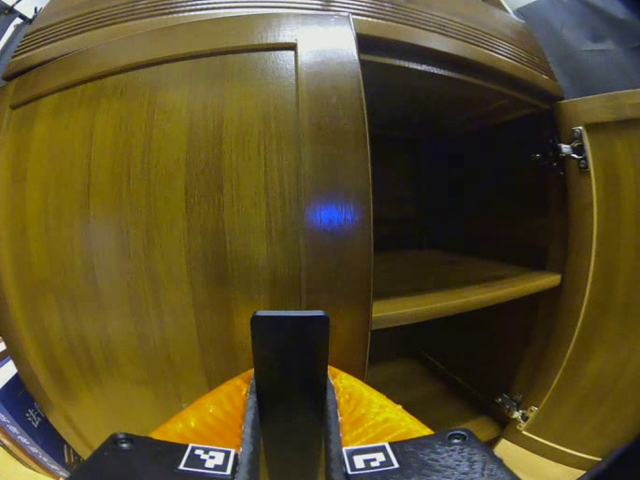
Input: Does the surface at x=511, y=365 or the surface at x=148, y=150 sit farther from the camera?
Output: The surface at x=511, y=365.
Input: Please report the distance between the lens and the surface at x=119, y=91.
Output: 128 mm.
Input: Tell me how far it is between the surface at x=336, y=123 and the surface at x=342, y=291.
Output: 105 mm.
